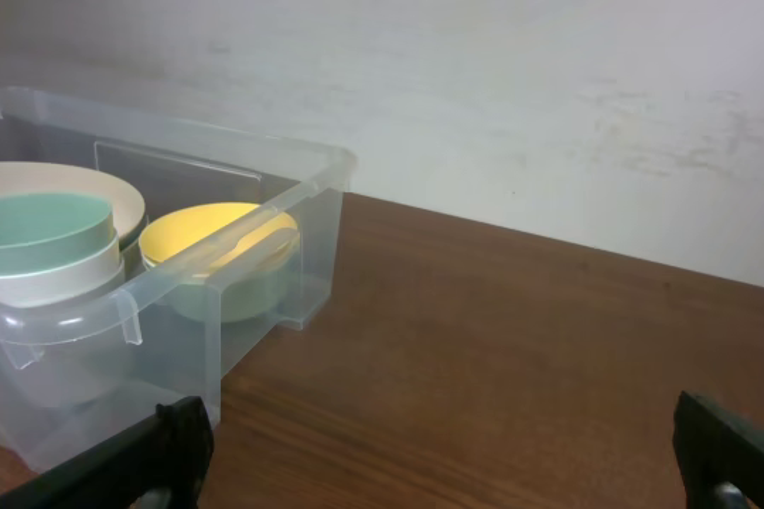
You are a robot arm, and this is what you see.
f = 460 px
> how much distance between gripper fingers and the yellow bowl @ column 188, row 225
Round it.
0.38 m
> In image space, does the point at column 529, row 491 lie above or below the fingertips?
below
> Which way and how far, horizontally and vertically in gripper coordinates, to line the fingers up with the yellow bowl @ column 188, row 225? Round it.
left 0.21 m, then down 0.07 m
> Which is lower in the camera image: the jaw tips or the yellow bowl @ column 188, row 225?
the jaw tips
